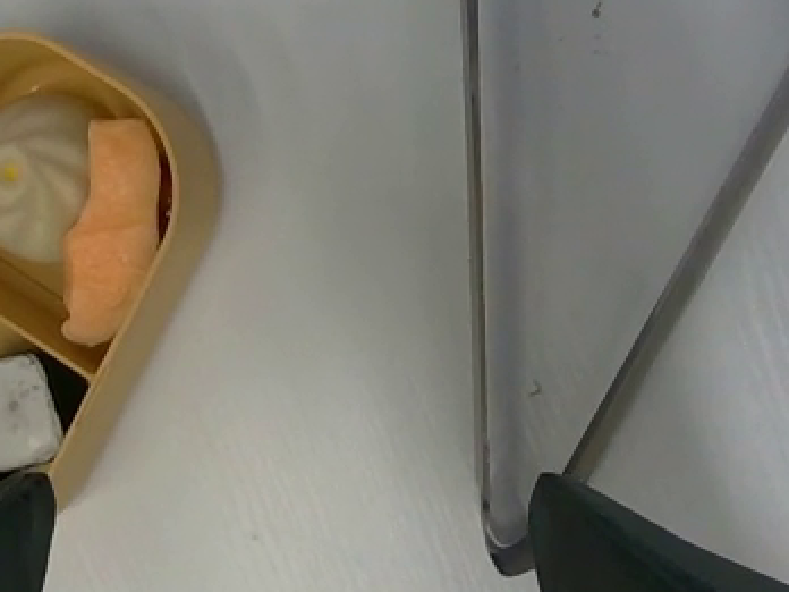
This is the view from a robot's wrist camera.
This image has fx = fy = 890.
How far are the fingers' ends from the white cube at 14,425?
206 mm away.
